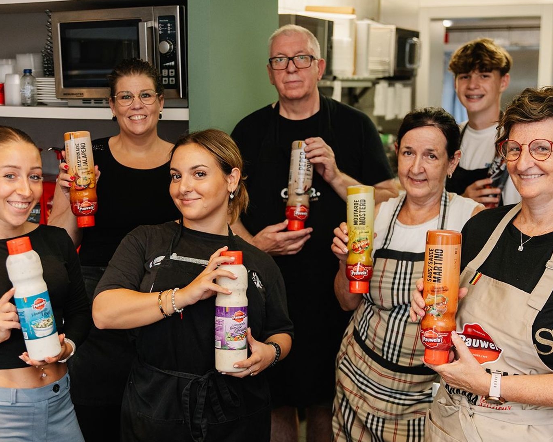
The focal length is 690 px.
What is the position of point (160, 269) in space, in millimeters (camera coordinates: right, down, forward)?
(-308, 128, 1829)

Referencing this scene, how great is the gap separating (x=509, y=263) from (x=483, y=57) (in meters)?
1.48

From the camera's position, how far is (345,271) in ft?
7.20

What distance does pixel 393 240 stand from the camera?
2150 mm

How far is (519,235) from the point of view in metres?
1.66

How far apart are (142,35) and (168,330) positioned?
4.37ft

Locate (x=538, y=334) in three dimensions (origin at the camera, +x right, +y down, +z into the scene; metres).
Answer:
(0.59, 0.26, 1.54)

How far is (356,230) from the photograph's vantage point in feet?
6.57

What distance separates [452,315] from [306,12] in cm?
348

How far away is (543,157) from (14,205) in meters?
1.29

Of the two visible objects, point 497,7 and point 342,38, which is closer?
point 342,38

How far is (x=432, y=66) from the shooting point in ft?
20.8

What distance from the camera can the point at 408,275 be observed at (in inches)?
82.0

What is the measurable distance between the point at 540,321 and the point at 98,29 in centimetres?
205

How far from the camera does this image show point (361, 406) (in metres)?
2.13

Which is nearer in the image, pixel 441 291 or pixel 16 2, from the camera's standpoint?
pixel 441 291

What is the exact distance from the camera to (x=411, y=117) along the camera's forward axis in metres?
2.12

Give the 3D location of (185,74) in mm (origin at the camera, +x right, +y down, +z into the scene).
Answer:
(-351, -565, 2649)

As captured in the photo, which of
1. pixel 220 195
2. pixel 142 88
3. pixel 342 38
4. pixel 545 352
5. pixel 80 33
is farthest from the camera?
pixel 342 38

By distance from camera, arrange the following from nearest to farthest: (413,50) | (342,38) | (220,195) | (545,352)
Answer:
1. (545,352)
2. (220,195)
3. (342,38)
4. (413,50)

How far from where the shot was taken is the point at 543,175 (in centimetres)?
153

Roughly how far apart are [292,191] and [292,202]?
0.13ft

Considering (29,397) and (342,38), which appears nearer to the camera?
(29,397)
